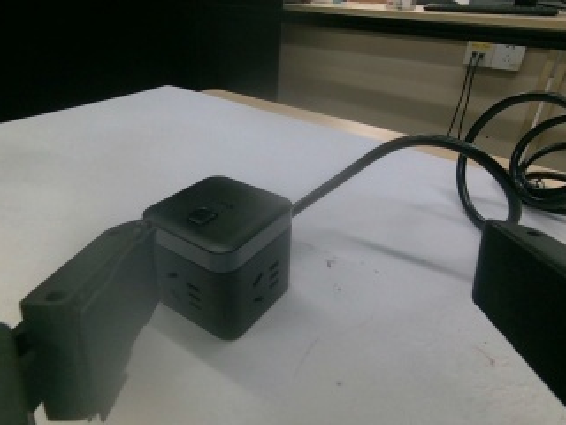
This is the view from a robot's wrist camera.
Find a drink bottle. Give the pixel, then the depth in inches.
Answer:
I don't see any drink bottle in this image.
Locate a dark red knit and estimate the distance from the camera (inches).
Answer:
This photo doesn't show any dark red knit.
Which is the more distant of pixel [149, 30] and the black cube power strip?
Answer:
Pixel [149, 30]
